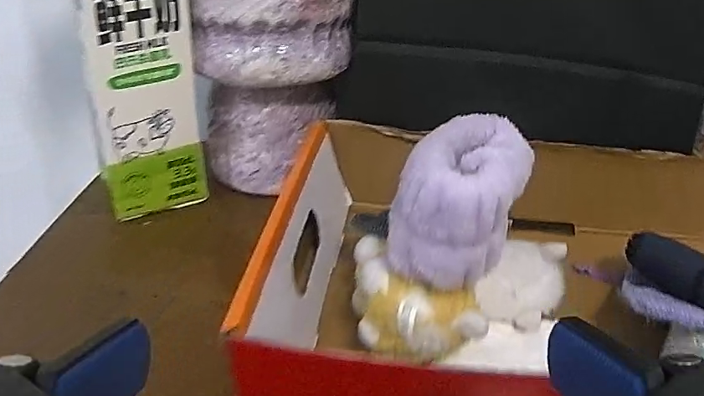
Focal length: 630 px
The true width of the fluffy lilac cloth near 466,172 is 4.8 centimetres.
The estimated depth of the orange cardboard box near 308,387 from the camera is 23.8 centimetres.
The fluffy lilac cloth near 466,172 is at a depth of 26.4 centimetres.
